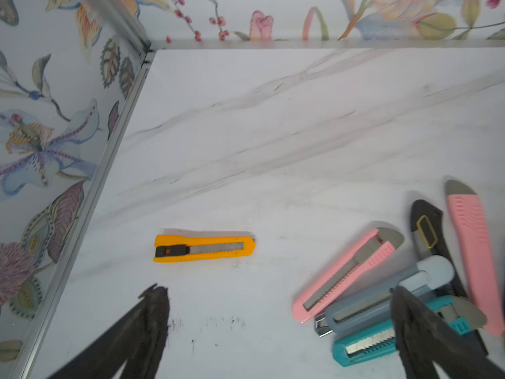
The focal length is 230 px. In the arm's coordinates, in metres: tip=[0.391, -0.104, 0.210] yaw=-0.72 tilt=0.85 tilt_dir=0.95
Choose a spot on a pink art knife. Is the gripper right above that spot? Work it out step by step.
Pink art knife: pixel (465, 206)
Spot straight below the gripper: (300, 279)
Offset right in the image ≈ 0.206 m
Offset up in the image ≈ 0.078 m
Image right, in the arm's axes = (cos(yaw), sin(yaw)) = (cos(-0.72), sin(-0.72)) = (0.752, -0.659)
Image up, in the arm's axes = (-sin(yaw), cos(yaw)) = (0.659, 0.752)
Move = offset right × image right + offset up × image up = 0.206 × (0.752, -0.659) + 0.078 × (0.659, 0.752) = (0.206, -0.077) m
Goal = tip + move = (0.391, -0.104) + (0.206, -0.077) = (0.597, -0.181) m
Distance to move = √(0.206² + (-0.077)²) = 0.220 m
Lined up (within 0.02 m)? 0.220 ≥ 0.02, so no
